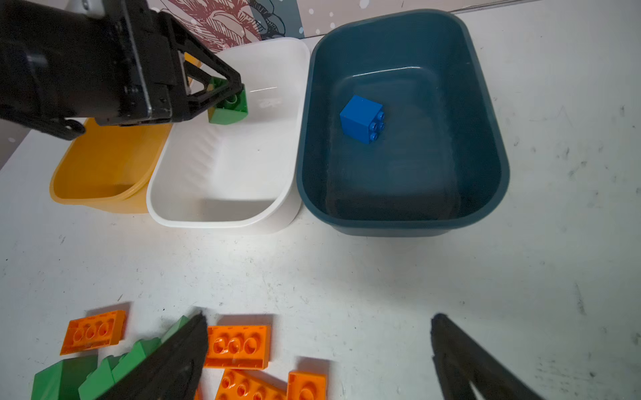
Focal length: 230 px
[request] If the gripper's shell got scuffed by the small blue lego at (361, 114), which side, left or right in the camera's view, would the scuff least likely be on?
[reply] Left.
[request] If horizontal pixel positions are counted from the image's right edge, is the orange brick at (92, 332)'s value smaller or larger than the gripper's?
[reply] Larger.
[request] Put a dot at the midpoint of the small blue lego at (361, 114) and the orange brick at (92, 332): is the small blue lego at (361, 114) to the dot's right or left?
[reply] Right.
